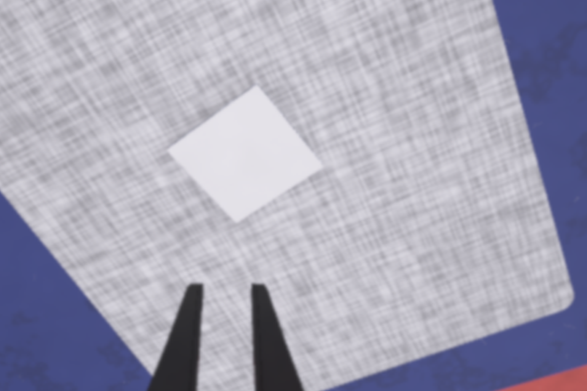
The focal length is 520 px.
Question: Does the end effector have to travel left to line up with the point at (127, 369)? Format: JSON
Answer: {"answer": true}

Question: The point at (127, 369) relative to the end effector axis, up/down, as seen from the wrist camera (centimeters)? Format: JSON Positive means down.
Answer: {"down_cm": 18.6}

Question: whats the distance gripper tips -> the tile near (245, 154)
I need it in centimeters. Format: JSON
Answer: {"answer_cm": 12.2}

Question: If the gripper moves 20 centimetres in the direction it points, is it still short of the point at (127, 369), or not? Format: JSON
Answer: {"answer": false}

